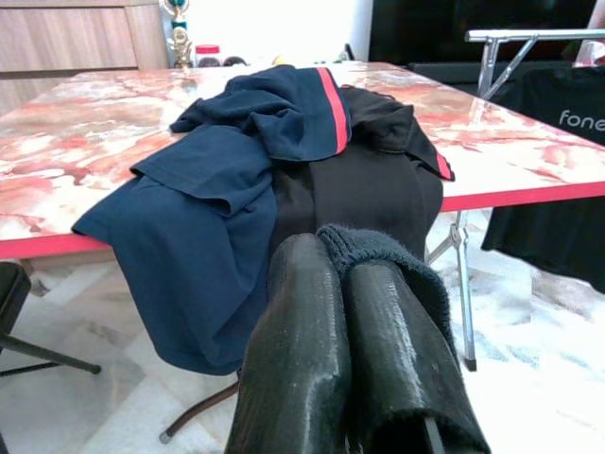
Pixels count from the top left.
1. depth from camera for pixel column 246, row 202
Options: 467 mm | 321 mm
321 mm
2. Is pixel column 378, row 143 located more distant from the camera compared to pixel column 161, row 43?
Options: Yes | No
No
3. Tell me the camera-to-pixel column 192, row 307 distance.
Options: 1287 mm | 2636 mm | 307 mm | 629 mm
307 mm
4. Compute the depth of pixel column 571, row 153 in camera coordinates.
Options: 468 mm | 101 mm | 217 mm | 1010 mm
468 mm
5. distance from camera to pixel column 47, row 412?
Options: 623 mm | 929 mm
929 mm
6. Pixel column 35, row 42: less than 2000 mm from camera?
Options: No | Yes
Yes
